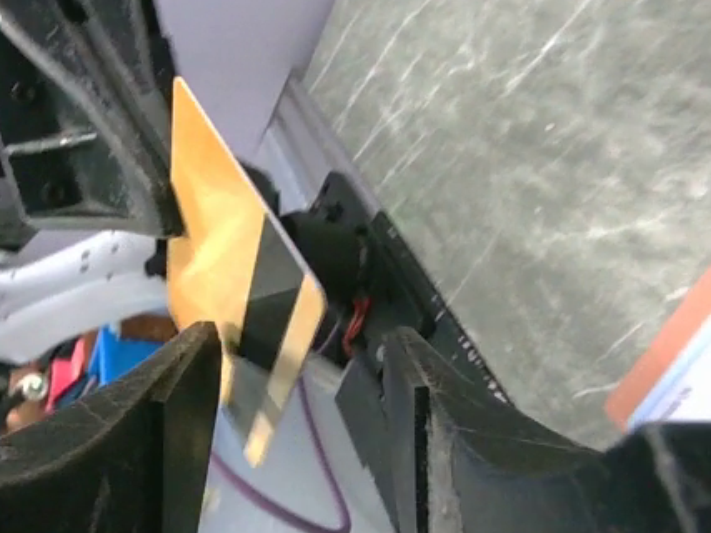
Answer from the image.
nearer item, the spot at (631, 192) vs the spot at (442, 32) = spot at (631, 192)
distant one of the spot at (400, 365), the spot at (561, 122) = spot at (561, 122)
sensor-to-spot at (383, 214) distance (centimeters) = 47.6
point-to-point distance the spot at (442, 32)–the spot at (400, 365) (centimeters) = 38.8
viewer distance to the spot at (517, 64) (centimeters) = 38.0
